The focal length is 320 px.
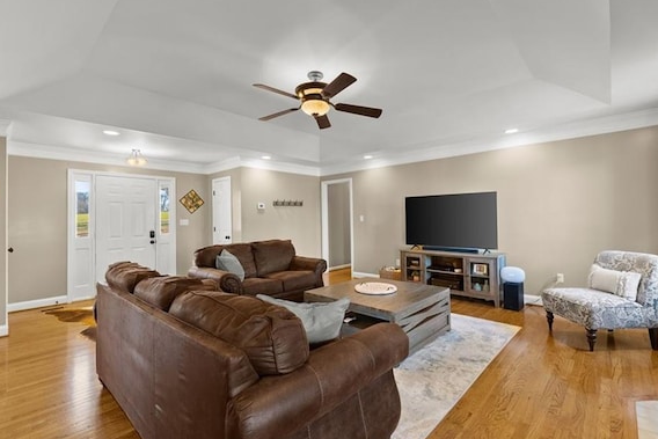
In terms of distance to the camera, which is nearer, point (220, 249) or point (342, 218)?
point (220, 249)

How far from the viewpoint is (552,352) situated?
9.51 ft

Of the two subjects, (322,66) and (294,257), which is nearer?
(322,66)

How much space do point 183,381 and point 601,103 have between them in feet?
14.8

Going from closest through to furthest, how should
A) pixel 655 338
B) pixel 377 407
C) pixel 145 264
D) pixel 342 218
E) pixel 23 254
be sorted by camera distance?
pixel 377 407, pixel 655 338, pixel 23 254, pixel 145 264, pixel 342 218

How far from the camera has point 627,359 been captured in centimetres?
273

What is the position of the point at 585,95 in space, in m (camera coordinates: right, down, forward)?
(2.67, -1.29, 3.27)

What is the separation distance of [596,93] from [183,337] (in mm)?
4125

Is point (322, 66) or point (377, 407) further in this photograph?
point (322, 66)

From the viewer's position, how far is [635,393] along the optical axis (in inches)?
88.2

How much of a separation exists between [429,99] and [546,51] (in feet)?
4.11

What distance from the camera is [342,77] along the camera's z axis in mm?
2269

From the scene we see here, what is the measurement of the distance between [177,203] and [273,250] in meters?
2.76

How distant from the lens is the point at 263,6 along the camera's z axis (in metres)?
2.01

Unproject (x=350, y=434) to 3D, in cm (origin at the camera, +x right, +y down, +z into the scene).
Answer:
(10, 96, 146)

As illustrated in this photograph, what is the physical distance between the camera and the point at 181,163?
6290mm

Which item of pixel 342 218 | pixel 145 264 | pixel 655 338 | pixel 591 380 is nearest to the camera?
pixel 591 380

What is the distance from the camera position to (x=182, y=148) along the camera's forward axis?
5.13 meters

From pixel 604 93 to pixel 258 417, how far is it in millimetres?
4050

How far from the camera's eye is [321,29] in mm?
2274

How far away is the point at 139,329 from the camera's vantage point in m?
1.73

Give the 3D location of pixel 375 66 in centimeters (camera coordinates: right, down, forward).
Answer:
(42, -138, 285)

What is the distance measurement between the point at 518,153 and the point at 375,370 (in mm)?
4284
